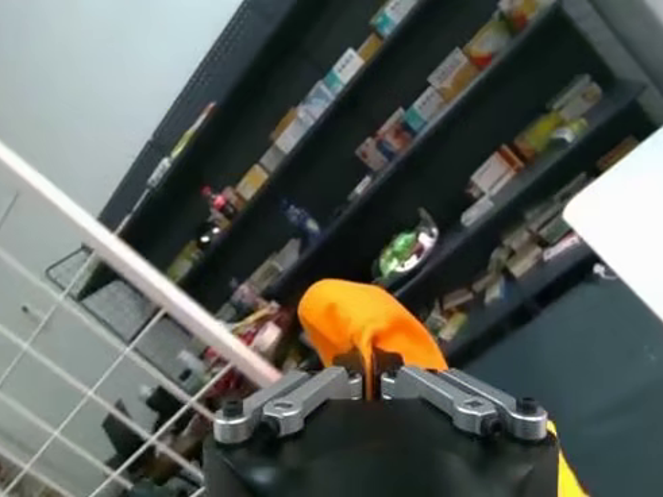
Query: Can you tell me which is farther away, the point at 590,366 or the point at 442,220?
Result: point at 442,220
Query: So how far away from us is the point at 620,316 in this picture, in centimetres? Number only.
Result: 120
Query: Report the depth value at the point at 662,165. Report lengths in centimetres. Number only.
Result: 47
